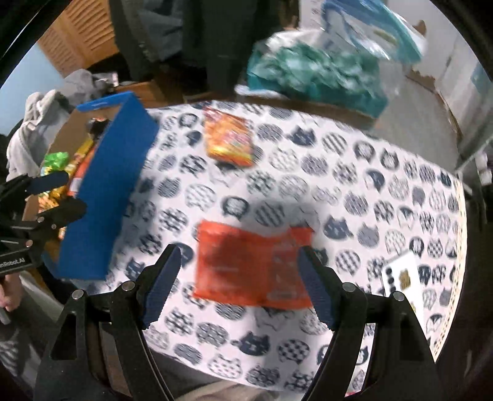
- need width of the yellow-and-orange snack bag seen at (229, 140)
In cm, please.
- approx. 6.8cm
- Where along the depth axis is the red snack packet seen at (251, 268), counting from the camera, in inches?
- approx. 8.1in
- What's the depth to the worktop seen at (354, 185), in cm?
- approx. 25.0cm
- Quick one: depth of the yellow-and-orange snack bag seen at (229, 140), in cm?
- approx. 23.1cm
